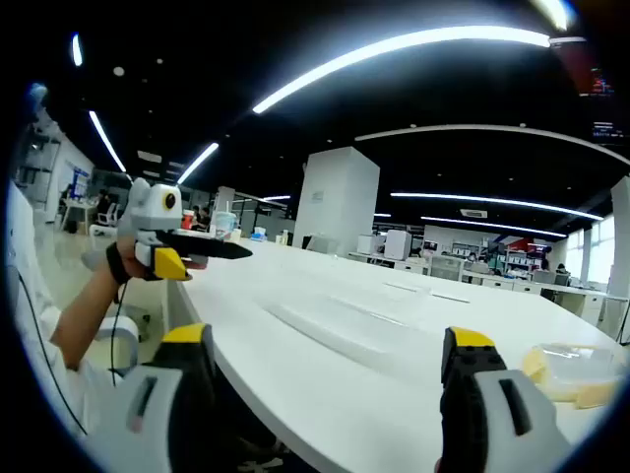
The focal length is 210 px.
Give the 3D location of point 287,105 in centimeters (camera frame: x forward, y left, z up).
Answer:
(263.2, 57.8, 201.9)

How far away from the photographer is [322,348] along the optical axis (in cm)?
18.6

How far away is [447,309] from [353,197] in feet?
10.506

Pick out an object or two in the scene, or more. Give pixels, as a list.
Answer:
- clear storage box (576, 370)

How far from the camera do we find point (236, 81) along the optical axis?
6.758ft

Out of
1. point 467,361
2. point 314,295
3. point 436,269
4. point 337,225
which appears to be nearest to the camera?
point 467,361

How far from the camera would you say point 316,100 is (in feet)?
8.052

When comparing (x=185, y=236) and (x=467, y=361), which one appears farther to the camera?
(x=185, y=236)

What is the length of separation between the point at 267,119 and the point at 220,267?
11.184 feet

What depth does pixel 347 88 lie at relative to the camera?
6.977 feet

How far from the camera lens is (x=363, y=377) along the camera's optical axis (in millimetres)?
141

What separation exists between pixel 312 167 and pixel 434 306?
3824 millimetres

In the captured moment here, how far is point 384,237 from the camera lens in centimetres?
311.9

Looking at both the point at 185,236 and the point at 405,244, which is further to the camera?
the point at 405,244

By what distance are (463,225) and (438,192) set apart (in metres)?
1.384

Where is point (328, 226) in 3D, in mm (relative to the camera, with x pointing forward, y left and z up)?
(3337, -35, 212)

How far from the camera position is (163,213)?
0.697 feet

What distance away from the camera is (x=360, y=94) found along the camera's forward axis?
219.7 cm
